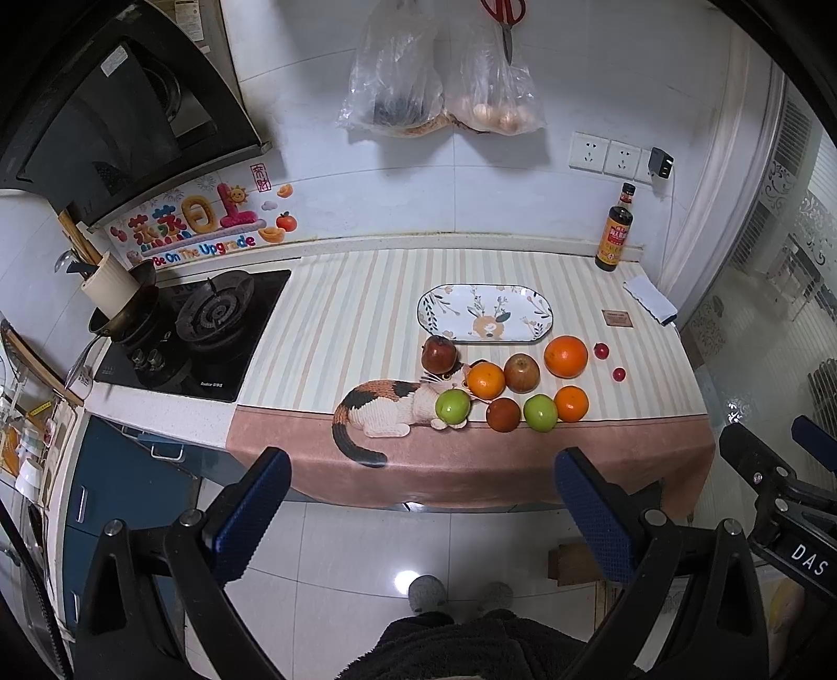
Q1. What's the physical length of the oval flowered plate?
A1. 282 mm

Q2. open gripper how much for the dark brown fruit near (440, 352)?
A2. 61 mm

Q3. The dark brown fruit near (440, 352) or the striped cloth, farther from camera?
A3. the striped cloth

